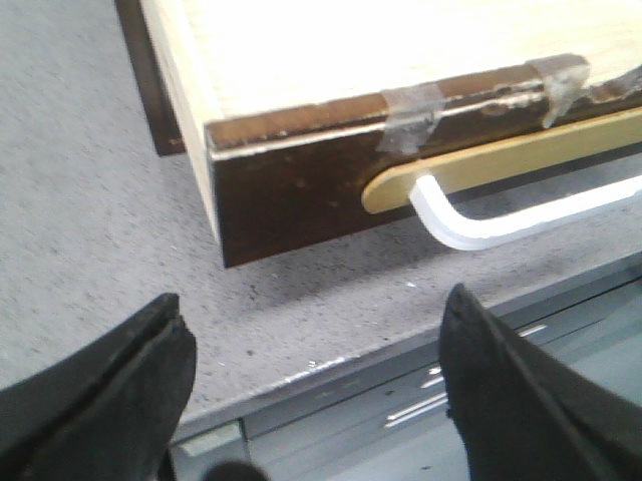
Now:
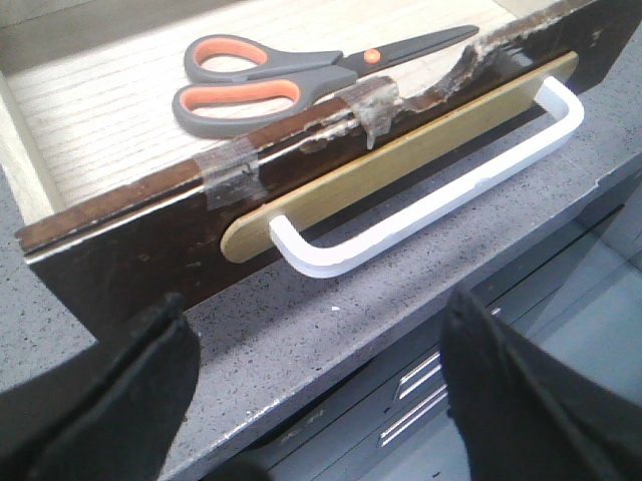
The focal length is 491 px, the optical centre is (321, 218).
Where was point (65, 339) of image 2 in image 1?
[145, 247]
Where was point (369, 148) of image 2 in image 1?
[544, 127]
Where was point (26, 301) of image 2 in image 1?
[113, 202]
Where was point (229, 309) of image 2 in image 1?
[306, 259]
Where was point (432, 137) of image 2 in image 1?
[597, 132]
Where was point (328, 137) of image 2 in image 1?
[510, 105]
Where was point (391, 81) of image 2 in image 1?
[586, 62]
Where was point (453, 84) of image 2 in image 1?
[637, 83]
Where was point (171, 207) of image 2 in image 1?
[349, 138]
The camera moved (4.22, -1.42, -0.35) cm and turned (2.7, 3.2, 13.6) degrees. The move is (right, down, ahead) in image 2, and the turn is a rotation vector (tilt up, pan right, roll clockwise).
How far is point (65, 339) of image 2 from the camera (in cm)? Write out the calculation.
Match in image 1: (145, 247)
Lens distortion: small
Without the rotation = (145, 247) rotated by (-2.7, -3.2, -13.6) degrees = (127, 316)
Disparity in x = 127 − 65 = 62 px
Pixels from centre = 127 − 321 = -194 px
Depth = (focal length × move right − pixels from centre × move ahead) / disparity = (491 × 4.22 − (-194) × (-0.35)) / 62 = (2072.02 − 67.9) / 62 = 2004.12 / 62 = 32.3 cm
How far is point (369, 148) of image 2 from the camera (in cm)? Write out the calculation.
Match in image 1: (544, 127)
Lens distortion: small
Without the rotation = (544, 127) rotated by (-2.7, -3.2, -13.6) degrees = (486, 107)
Disparity in x = 486 − 369 = 117 px
Pixels from centre = 486 − 321 = 165 px
Depth = (focal length × move right − pixels from centre × move ahead) / disparity = (491 × 4.22 − 165 × (-0.35)) / 117 = (2072.02 − (-57.75)) / 117 = 2129.77 / 117 = 18.2 cm
